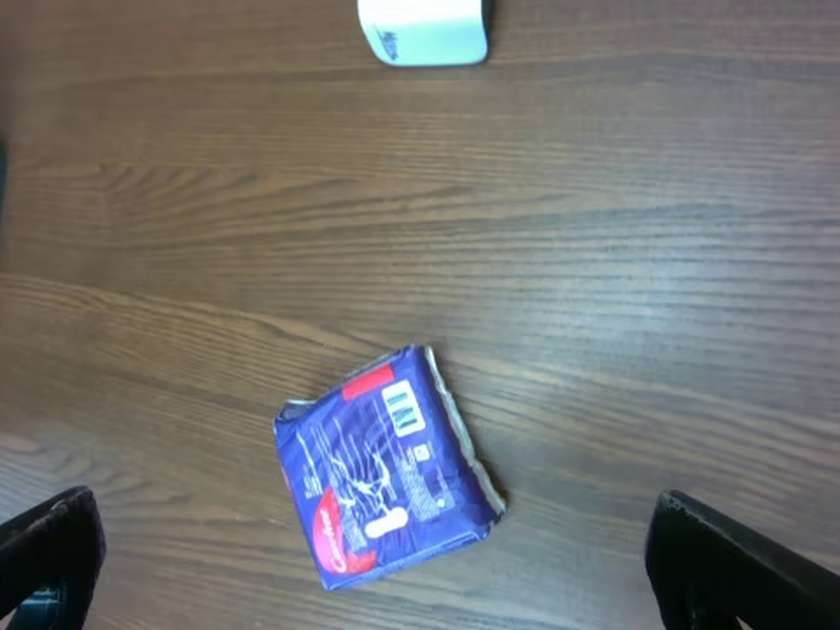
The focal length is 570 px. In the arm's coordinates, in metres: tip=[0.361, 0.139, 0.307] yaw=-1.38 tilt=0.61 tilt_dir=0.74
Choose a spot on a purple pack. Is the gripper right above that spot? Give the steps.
Purple pack: pixel (398, 499)
Spot straight below the gripper: (531, 400)
Offset right in the picture ≈ -0.078 m
Offset up in the picture ≈ -0.060 m
Picture right, in the arm's axes = (cos(yaw), sin(yaw)) = (cos(-1.38), sin(-1.38)) = (0.190, -0.982)
Picture up, in the arm's axes = (-sin(yaw), cos(yaw)) = (0.982, 0.190)
Move = offset right × picture right + offset up × picture up = -0.078 × (0.190, -0.982) + (-0.060) × (0.982, 0.190) = (-0.074, 0.065) m
New position = tip + move = (0.361, 0.139) + (-0.074, 0.065) = (0.287, 0.204) m
Length of the move = √((-0.074)² + 0.065²) = 0.098 m
Lined up (within 0.02 m)? 0.098 ≥ 0.02, so no
